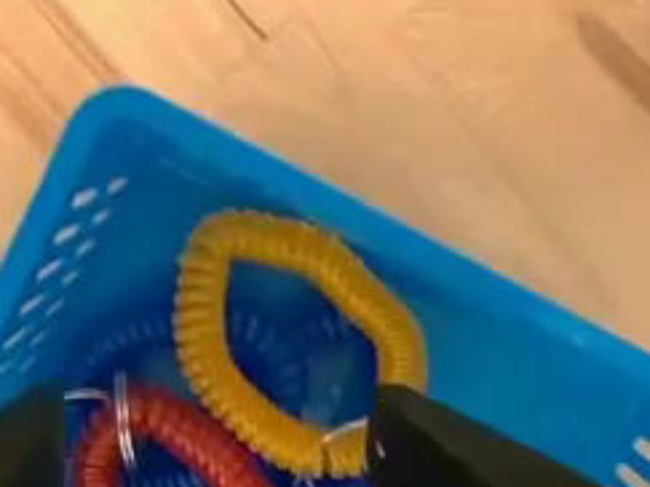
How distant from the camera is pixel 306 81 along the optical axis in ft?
0.614

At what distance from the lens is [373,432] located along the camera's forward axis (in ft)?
0.355

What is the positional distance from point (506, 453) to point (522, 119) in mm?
119

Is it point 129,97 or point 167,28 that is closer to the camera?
point 129,97

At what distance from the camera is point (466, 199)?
19.9cm

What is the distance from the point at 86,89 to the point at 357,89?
0.057 m

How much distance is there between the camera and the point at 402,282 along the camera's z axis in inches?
7.63

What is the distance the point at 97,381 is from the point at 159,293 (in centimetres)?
2.4

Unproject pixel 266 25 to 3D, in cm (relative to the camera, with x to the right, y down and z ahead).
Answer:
(-1.3, -4.5, 18.3)

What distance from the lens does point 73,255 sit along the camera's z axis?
0.532 feet

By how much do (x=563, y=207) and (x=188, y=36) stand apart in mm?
89

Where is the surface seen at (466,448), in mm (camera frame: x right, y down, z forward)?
(13, 20, 89)

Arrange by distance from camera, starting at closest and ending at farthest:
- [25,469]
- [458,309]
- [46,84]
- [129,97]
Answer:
[25,469] < [129,97] < [46,84] < [458,309]

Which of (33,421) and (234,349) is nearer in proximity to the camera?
(33,421)

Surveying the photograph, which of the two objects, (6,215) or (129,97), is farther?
(6,215)

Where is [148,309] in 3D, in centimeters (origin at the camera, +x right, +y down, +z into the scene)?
(-3.9, 1.4, 18.7)

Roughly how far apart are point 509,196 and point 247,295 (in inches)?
2.38

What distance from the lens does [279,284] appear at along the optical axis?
0.630 feet

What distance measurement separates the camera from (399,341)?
0.591ft

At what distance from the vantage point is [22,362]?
0.554 ft

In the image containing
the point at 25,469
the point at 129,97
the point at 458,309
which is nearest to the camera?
the point at 25,469

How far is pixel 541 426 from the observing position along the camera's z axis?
211mm

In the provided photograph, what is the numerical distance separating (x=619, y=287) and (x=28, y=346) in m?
0.130
